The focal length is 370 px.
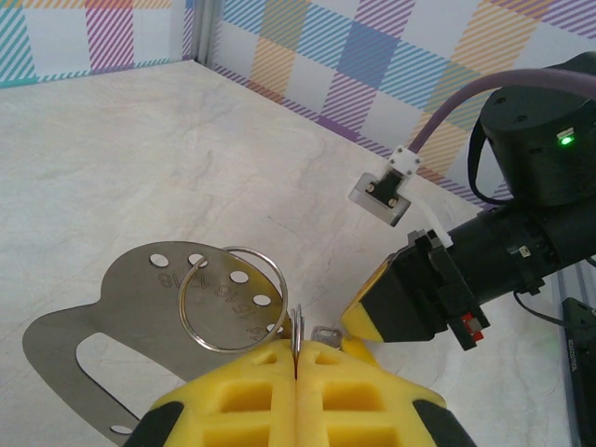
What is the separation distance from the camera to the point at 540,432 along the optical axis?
0.967 ft

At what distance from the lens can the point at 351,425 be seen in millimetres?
59

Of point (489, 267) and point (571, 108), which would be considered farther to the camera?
point (489, 267)

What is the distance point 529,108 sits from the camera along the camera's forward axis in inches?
7.74

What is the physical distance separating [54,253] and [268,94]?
1.883 feet

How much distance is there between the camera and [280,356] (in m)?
0.082

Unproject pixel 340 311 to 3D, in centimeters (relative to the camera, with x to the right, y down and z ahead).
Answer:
(4.3, 7.9, 33.4)

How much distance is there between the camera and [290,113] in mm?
652

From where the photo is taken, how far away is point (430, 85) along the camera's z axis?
2.014 feet

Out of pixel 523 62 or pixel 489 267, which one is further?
pixel 523 62

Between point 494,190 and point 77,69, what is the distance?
71.5 centimetres

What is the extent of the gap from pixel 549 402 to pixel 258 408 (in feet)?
1.186

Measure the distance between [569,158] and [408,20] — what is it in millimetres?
498

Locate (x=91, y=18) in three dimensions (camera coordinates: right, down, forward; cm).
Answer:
(-30.6, -31.5, 55.1)

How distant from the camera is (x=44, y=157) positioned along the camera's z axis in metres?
0.379

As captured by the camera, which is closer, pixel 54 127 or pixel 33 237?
pixel 33 237

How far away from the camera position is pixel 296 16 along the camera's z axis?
67.0cm

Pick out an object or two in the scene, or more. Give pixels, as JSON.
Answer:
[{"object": "keyring", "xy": [230, 297]}, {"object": "perforated metal plate", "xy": [111, 321]}]
